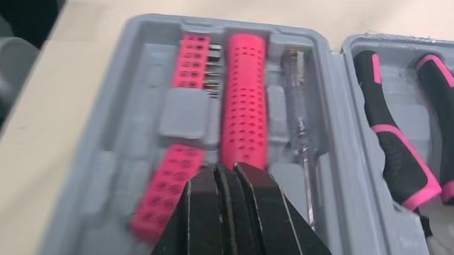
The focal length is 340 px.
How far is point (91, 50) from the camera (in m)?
0.215
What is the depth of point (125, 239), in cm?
13.3
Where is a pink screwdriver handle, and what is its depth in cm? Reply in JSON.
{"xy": [244, 123], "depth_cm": 15.9}
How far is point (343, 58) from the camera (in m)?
0.192
